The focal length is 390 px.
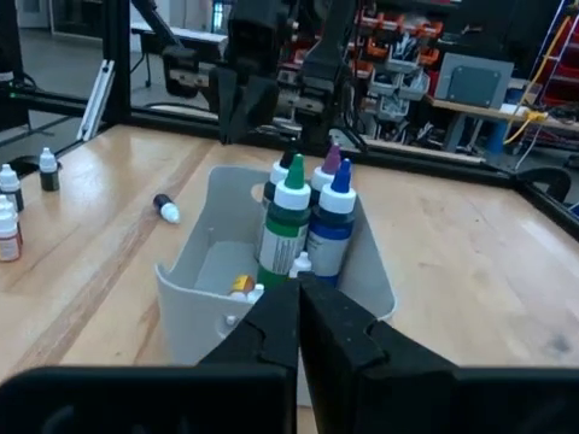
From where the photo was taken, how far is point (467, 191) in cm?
67.9

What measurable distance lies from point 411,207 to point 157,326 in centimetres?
40.8

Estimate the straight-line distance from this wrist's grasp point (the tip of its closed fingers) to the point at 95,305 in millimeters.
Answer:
237

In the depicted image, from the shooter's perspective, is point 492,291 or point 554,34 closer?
point 492,291

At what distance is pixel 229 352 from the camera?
63mm

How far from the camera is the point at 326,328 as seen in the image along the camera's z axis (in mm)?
77

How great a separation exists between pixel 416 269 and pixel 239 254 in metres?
0.187

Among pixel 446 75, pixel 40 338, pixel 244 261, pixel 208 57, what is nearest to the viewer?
pixel 40 338

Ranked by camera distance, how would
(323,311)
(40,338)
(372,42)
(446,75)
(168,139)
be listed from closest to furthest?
(323,311) < (40,338) < (168,139) < (372,42) < (446,75)

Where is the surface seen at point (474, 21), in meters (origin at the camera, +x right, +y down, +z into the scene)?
(1.421, -1.513, 3.139)

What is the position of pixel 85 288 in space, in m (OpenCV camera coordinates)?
(-0.163, 0.057, 0.301)

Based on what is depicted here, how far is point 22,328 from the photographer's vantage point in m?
0.254

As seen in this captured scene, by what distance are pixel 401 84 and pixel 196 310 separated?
1981 millimetres

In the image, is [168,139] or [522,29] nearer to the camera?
[168,139]

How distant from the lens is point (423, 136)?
223.0cm

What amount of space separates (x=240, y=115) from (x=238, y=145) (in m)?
0.301

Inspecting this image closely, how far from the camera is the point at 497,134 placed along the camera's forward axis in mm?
2824

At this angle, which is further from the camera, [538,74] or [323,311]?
[538,74]

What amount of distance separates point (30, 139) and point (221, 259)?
2.573 m

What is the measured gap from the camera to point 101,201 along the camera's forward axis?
429mm

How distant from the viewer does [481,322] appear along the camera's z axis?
1.181 feet

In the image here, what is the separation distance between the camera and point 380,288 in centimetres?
25.6

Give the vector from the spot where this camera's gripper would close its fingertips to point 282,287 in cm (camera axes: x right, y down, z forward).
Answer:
(-0.4, -0.1, -1.5)

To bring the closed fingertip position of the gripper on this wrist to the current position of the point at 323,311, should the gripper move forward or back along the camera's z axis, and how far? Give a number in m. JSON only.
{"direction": "back", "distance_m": 0.028}

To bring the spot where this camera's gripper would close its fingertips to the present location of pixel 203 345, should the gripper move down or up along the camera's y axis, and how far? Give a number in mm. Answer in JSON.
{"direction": "down", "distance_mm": 53}

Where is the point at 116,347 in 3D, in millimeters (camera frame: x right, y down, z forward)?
(-117, 88, 257)

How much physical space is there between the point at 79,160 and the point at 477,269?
0.513 metres
